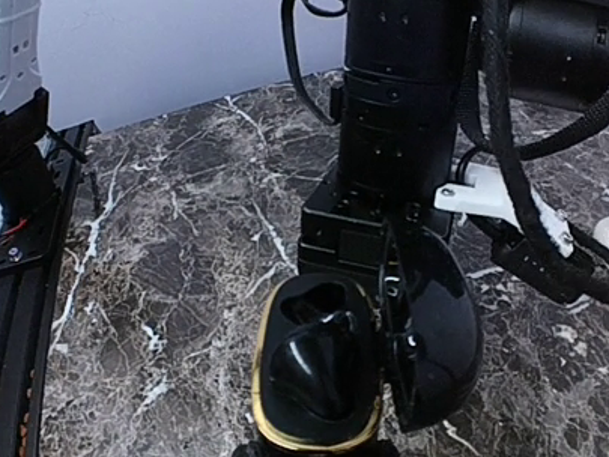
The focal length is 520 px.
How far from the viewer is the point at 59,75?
2.039 ft

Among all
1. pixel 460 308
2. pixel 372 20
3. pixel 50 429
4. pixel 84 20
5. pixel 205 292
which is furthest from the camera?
pixel 84 20

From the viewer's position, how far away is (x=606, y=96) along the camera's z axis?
0.17 m

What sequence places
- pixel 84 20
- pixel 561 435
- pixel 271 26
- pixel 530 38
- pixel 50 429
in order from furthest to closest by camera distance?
pixel 271 26
pixel 84 20
pixel 50 429
pixel 561 435
pixel 530 38

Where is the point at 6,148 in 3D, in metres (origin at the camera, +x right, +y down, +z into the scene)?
(-0.266, -0.069, 0.404)

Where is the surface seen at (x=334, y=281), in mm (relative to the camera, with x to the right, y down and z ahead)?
(6, 11, 104)

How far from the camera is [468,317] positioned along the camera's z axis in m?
0.08

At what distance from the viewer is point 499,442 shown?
0.783ft

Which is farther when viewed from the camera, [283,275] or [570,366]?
[283,275]

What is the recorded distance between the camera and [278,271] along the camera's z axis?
1.222 feet

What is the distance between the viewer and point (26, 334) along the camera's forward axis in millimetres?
354

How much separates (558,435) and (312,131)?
0.39m

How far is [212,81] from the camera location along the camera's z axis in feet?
2.26

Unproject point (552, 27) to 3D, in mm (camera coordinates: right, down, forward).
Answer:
(94, -75, 170)

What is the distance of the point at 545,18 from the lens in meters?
0.17

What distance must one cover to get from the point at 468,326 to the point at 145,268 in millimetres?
354

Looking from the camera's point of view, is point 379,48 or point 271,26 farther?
point 271,26

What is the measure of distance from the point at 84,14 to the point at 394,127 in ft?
1.78

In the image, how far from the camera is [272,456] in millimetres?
77

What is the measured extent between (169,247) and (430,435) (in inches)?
10.16

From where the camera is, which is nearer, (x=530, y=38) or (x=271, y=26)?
(x=530, y=38)

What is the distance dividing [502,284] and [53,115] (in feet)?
2.02
